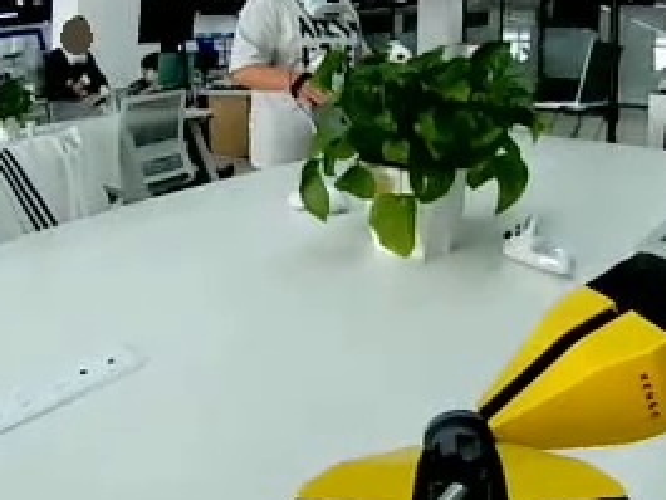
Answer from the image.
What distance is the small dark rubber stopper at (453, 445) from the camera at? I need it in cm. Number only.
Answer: 11.4
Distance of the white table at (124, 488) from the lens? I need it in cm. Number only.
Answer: 35.2
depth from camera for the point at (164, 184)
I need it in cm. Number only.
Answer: 310.6
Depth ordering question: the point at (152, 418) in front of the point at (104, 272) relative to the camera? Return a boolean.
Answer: True
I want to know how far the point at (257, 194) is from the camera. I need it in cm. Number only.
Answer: 115.6
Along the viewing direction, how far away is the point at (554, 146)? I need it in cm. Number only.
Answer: 149.1
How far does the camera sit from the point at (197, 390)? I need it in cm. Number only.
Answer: 47.3
